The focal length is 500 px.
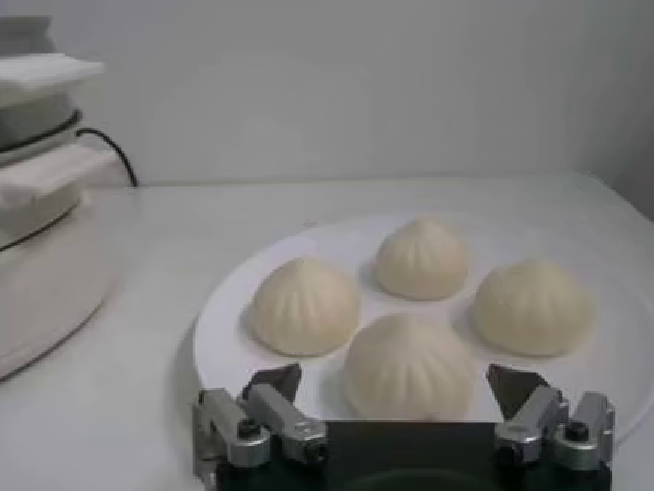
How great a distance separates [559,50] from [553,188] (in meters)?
0.172

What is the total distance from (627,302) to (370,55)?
0.409 m

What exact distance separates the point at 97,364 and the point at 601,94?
2.011ft

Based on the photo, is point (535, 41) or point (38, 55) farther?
point (535, 41)

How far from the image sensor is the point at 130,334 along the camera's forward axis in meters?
0.398

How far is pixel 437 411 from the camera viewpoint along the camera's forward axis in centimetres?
25.4

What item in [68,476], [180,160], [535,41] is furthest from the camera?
[180,160]

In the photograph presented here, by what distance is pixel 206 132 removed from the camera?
2.179 ft

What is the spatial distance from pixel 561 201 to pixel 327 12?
1.198 ft

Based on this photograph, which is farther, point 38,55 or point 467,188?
point 467,188

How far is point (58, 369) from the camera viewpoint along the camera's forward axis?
365mm

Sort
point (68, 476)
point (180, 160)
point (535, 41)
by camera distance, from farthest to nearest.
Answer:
point (180, 160)
point (535, 41)
point (68, 476)

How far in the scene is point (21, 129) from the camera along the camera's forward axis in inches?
13.25

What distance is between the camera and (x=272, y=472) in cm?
14.2

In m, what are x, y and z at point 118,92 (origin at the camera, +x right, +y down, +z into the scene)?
(-0.261, -0.193, 0.655)

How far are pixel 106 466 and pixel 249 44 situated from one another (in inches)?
19.30

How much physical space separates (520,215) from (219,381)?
1.349 ft

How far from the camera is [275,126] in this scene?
0.650 m

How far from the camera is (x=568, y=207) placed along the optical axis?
58.4cm

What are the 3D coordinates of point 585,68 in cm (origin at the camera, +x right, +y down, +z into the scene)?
(31.3, -21.4, 57.4)

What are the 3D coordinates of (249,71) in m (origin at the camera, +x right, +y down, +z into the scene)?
(-0.092, -0.213, 0.623)

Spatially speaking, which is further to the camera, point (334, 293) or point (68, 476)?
point (334, 293)

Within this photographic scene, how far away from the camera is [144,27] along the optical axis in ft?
2.029
